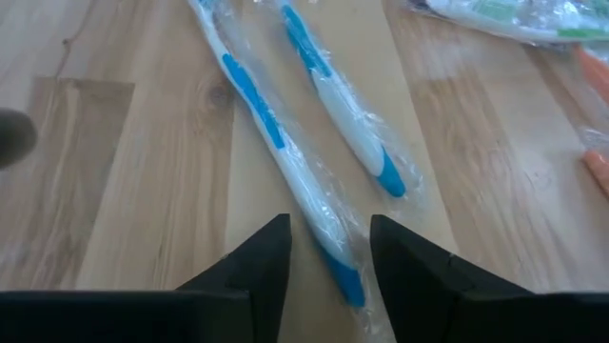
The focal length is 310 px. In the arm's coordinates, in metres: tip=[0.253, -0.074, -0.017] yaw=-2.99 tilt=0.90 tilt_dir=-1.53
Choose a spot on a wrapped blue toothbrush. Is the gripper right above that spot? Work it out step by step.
Wrapped blue toothbrush: at (286, 162)
Spot straight below the gripper: (335, 228)
Offset right in the image ≈ -0.018 m
Offset up in the image ≈ 0.020 m
Image right, in the arm's axes = (cos(yaw), sin(yaw)) = (cos(-2.99), sin(-2.99)) = (-0.989, -0.151)
Image up, in the arm's axes = (-sin(yaw), cos(yaw)) = (0.151, -0.989)
Move = offset right × image right + offset up × image up = -0.018 × (-0.989, -0.151) + 0.020 × (0.151, -0.989) = (0.021, -0.017) m
Target = tip + move = (0.253, -0.074) + (0.021, -0.017) = (0.274, -0.091) m
Distance to move = √(0.021² + (-0.017)²) = 0.027 m
Lined up (within 0.02 m)? 0.027 ≥ 0.02, so no
